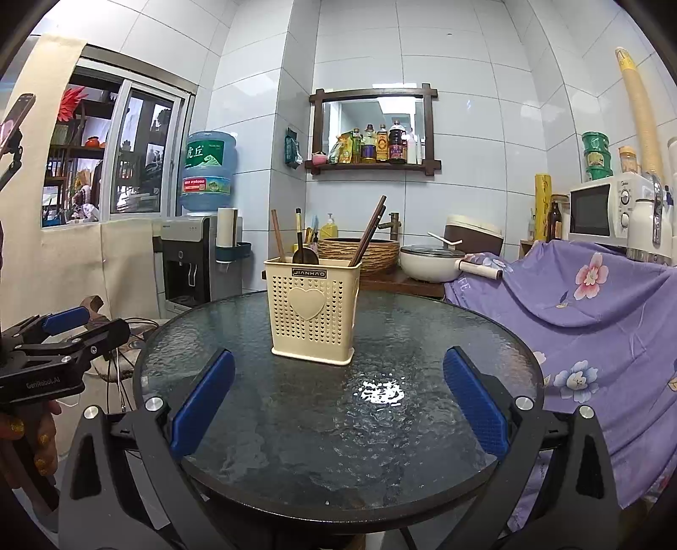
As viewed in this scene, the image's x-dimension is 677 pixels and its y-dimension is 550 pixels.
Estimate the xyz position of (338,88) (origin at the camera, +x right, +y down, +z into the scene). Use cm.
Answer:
(0.4, -118.5, 136.4)

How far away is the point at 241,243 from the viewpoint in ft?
3.94

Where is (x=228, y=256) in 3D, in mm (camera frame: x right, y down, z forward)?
(-464, -74, 1045)

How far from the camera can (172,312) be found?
111.3 centimetres

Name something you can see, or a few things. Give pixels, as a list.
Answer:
- purple floral cloth (593, 317)

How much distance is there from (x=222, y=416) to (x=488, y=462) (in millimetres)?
298

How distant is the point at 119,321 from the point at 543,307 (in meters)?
0.99

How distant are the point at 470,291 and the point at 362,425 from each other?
0.80 meters

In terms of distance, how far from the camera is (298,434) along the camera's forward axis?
240mm

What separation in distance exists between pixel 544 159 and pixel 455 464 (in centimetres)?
165.3

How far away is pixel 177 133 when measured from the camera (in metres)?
1.07

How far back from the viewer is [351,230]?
149.2 cm

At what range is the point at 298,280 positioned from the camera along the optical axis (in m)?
0.38

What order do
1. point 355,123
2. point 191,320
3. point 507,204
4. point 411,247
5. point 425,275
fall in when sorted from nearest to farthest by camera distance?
point 191,320
point 425,275
point 411,247
point 507,204
point 355,123

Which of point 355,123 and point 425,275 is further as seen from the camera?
point 355,123

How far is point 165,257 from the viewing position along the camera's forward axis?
1.07 meters

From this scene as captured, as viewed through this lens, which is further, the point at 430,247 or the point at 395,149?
the point at 395,149

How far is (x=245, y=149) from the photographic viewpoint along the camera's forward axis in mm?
1172
